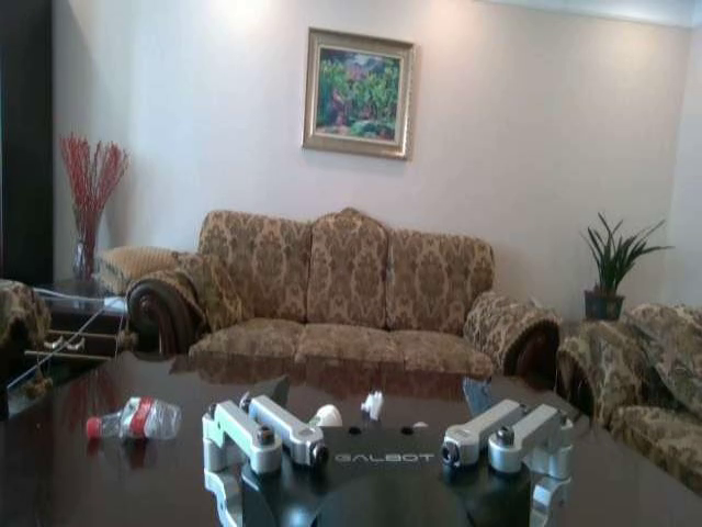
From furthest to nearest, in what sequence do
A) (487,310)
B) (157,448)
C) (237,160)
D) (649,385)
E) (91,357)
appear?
(237,160) → (487,310) → (91,357) → (649,385) → (157,448)

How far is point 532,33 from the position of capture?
9.444ft

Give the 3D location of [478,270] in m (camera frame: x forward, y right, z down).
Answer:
(2.587, 0.892, 0.017)

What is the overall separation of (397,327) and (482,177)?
1.202 m

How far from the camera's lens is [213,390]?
1190 mm

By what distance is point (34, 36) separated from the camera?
8.109 feet

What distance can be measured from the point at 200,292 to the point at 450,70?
2238 mm

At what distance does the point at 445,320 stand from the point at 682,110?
8.206 ft

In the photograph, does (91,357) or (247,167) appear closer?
(91,357)

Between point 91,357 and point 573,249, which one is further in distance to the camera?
point 573,249

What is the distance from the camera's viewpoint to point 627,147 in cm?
297.8

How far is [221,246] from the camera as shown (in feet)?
8.082

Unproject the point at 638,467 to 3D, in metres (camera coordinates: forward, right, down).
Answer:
(1.018, 0.812, 0.431)

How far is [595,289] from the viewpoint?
279.2cm

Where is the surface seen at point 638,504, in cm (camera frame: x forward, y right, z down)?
(85.2, 67.9, 42.7)

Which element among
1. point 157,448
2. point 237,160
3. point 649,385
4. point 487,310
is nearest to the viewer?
point 157,448

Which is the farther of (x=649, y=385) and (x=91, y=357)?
(x=91, y=357)

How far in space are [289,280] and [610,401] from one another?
6.192ft

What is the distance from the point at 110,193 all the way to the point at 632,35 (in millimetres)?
4290

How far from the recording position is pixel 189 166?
2.747 m

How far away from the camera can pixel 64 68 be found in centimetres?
265.8

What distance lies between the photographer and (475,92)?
2868 millimetres

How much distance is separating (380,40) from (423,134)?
2.106ft
